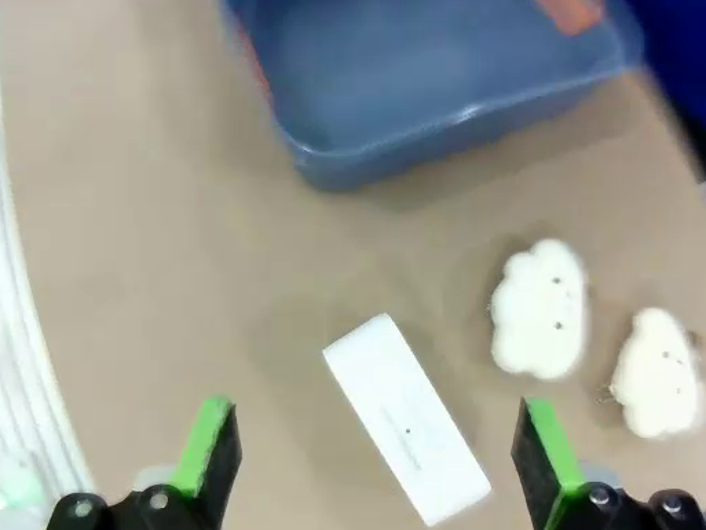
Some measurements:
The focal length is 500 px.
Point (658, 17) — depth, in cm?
39.4
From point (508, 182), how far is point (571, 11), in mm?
155
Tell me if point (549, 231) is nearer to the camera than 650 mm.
yep
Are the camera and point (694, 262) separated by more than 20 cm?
yep
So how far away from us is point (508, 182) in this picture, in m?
0.385
